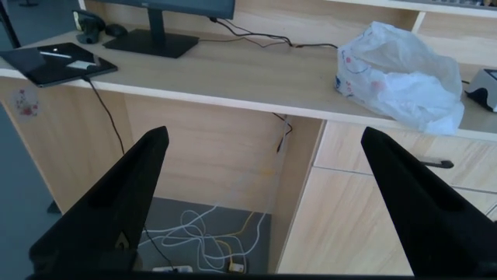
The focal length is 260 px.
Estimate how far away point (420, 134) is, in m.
0.514
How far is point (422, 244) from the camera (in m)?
0.083
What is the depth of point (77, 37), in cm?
66.7
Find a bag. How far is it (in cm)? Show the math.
Location: (400, 74)
Endpoints: (338, 48), (460, 101)
Apparent size = √((460 - 338)² + (101 - 48)²) = 133 px
Physical size ≈ 24.1 cm
Distance from the camera = focal length × physical size / apparent size = 260 × 24.1 / 133 = 47.1 cm
